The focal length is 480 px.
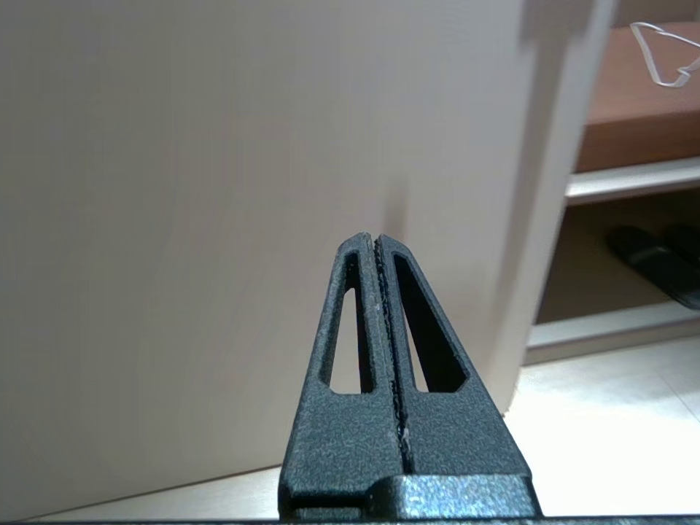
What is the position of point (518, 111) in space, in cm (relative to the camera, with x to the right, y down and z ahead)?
(18.4, -16.4, 52.6)

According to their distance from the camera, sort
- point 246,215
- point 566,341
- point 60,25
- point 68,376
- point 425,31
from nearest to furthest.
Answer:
point 60,25 < point 425,31 < point 246,215 < point 68,376 < point 566,341

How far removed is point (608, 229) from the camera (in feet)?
4.011

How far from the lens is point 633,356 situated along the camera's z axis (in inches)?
39.31

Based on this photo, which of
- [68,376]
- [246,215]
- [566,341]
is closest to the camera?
[246,215]

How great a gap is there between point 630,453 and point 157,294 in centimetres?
84.1

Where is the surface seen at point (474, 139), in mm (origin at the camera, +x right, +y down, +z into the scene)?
(138, -137, 535)

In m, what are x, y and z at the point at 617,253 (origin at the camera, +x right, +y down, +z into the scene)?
(0.638, -0.021, 1.152)

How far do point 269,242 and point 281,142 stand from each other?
0.125 meters

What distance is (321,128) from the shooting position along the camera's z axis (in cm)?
48.9

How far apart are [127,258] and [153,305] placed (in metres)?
0.075

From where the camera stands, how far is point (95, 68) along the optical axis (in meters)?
0.409

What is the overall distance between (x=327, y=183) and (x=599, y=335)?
745mm

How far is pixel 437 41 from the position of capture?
1.514 ft

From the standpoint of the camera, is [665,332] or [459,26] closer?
[459,26]

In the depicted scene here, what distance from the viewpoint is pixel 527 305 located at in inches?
28.63

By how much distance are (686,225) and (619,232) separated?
0.514ft

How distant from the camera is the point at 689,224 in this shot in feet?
3.856

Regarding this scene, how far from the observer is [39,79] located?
15.88 inches

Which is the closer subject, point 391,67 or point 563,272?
point 391,67

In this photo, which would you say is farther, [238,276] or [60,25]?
[238,276]

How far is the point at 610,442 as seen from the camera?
2.830ft

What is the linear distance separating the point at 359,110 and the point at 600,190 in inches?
17.93
